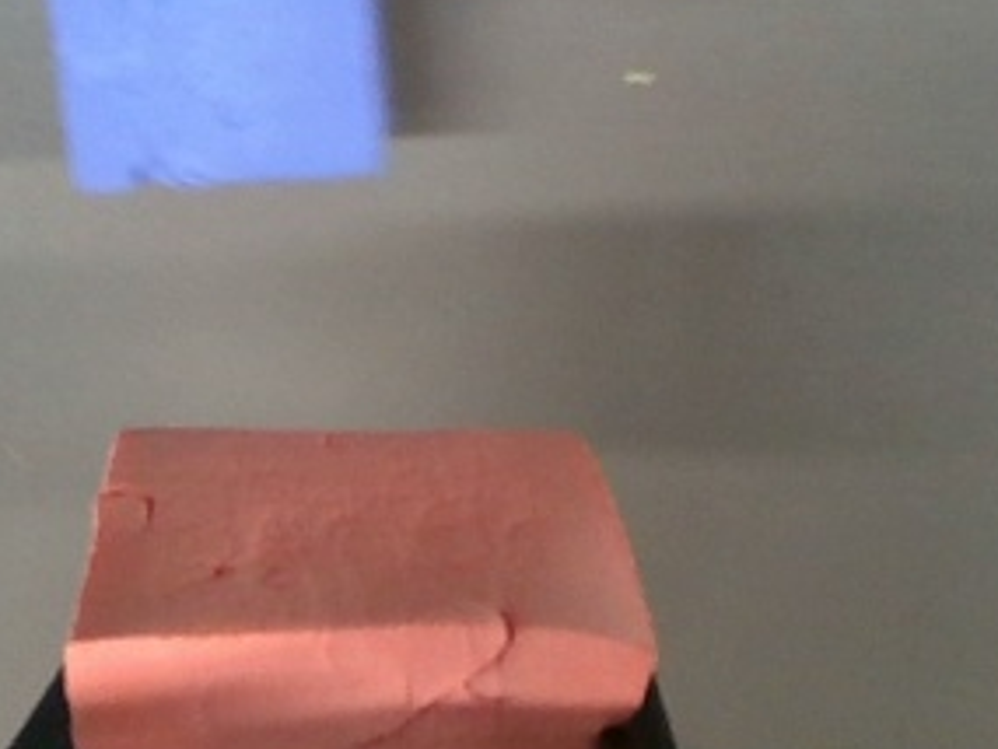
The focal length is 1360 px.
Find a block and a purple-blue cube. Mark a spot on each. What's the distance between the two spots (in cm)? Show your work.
Block: pixel (348, 740), depth ≈ 13.6 cm
Purple-blue cube: pixel (215, 26), depth ≈ 25.7 cm
Offset across the image ≈ 9.8 cm
Depth offset = 25.7 − 13.6 = 12.1 cm
Straight-line distance = √(offset across the image² + depth offset²) = √(9.8² + 12.1²) = 15.6 cm
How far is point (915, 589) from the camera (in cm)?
36.0
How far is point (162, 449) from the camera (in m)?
0.174
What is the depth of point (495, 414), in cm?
34.3
